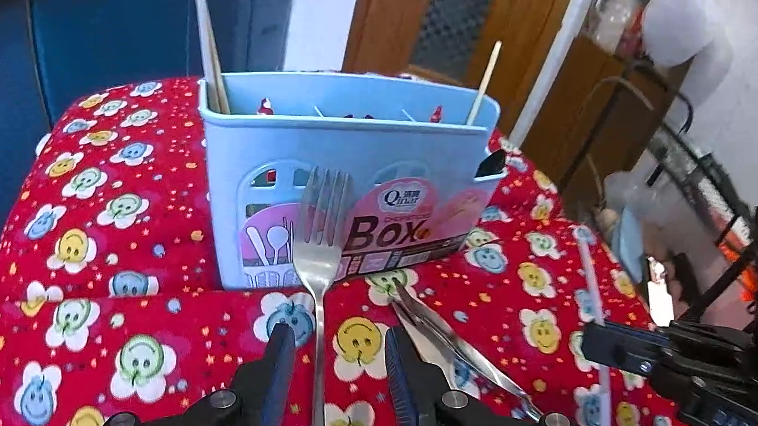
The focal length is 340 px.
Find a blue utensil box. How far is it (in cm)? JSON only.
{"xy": [416, 193], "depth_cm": 18.4}
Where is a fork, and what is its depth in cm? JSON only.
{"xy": [318, 240], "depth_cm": 16.2}
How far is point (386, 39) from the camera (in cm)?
129.6
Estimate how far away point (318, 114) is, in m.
0.196
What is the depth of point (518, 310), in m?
0.222
